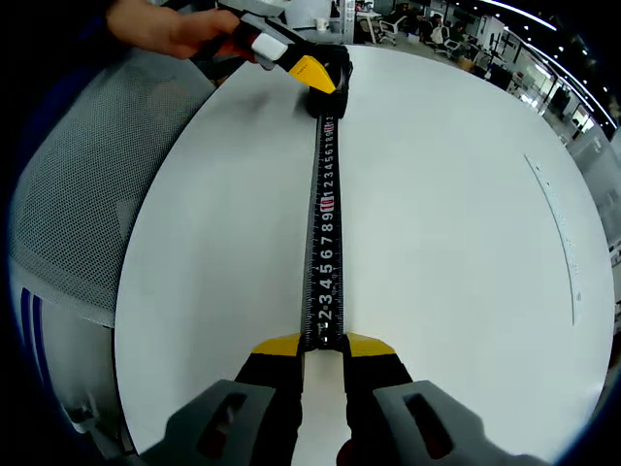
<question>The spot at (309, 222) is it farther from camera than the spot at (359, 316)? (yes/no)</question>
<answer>yes</answer>
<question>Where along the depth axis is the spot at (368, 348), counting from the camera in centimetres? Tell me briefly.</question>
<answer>8.7 cm.</answer>
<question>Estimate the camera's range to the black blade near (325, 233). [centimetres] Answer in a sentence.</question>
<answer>It's roughly 13.7 cm from the lens.</answer>
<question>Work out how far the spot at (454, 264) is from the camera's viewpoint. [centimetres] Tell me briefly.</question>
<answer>14.3 cm or so.</answer>
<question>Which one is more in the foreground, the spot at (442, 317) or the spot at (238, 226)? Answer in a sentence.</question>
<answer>The spot at (442, 317) sits closer.</answer>
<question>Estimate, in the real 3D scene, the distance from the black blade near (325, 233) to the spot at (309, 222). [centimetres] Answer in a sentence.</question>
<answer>It comes to 2.4 cm.</answer>
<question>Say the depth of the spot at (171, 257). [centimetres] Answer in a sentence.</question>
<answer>It's roughly 15.6 cm from the lens.</answer>
